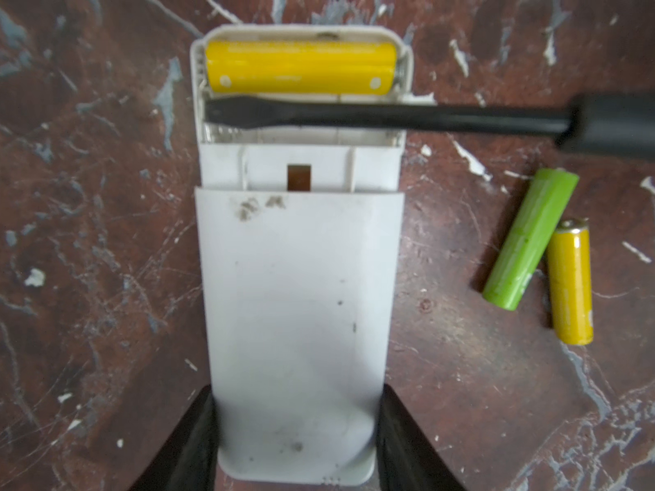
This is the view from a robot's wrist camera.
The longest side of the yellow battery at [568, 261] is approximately 4.4 cm.
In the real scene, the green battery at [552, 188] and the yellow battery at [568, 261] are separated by 2.6 cm, point to point.
